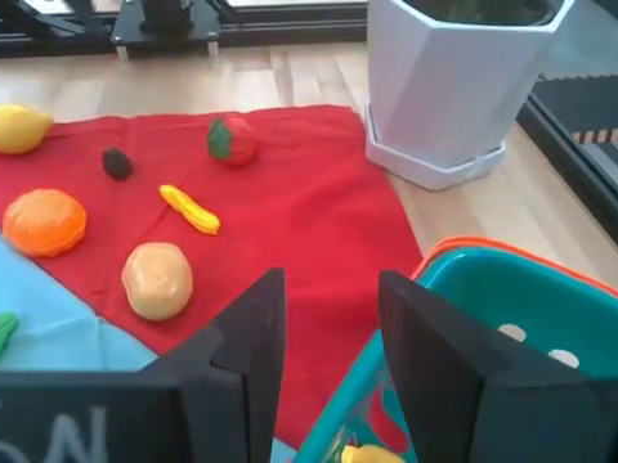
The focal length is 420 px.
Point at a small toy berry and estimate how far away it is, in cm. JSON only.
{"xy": [232, 134], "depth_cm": 34.9}
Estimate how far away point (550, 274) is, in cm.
19.9
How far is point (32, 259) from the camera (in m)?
0.301
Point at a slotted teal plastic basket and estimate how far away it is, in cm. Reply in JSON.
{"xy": [510, 290], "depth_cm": 21.0}
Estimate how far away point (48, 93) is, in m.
0.446
